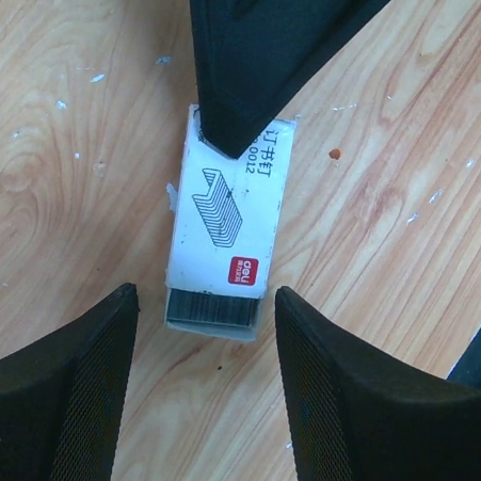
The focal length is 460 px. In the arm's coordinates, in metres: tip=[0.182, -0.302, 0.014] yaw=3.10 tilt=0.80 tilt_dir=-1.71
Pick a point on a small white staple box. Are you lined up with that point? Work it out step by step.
Small white staple box: at (230, 189)
Spot straight below the gripper: (204, 293)
Offset right in the picture ≈ 0.006 m
Offset up in the picture ≈ 0.033 m
Picture right, in the arm's axes = (cos(yaw), sin(yaw)) = (cos(3.10), sin(3.10)) = (-0.999, 0.042)
Picture up, in the arm's axes = (-sin(yaw), cos(yaw)) = (-0.042, -0.999)
Move = offset right · picture right + offset up · picture up = 0.006 · (-0.999, 0.042) + 0.033 · (-0.042, -0.999) = (-0.007, -0.033) m
Goal = tip + move = (0.182, -0.302) + (-0.007, -0.033) = (0.175, -0.335) m
Distance to move = √((-0.007)² + (-0.033)²) = 0.034 m
Lined up (within 0.02 m)? 0.034 ≥ 0.02, so no
